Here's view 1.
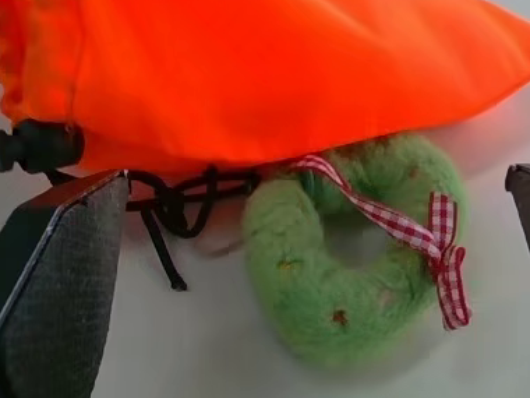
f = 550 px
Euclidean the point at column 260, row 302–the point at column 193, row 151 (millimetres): 41
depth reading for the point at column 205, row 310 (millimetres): 136
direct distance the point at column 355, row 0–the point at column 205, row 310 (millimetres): 111
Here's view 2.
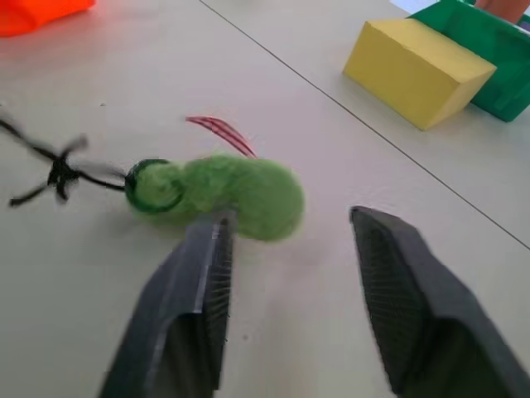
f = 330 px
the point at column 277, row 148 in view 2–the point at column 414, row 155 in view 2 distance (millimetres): 116
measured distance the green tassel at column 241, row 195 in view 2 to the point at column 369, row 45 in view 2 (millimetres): 232
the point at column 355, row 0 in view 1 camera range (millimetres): 178
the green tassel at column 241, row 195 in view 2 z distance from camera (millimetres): 133
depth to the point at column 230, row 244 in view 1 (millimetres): 151
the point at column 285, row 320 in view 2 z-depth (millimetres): 130
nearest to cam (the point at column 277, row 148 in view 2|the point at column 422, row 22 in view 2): point at column 277, row 148 in view 2
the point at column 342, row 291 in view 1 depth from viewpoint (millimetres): 133
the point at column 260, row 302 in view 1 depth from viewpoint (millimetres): 140
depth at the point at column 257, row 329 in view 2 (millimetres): 125
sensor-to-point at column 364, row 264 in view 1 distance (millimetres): 151
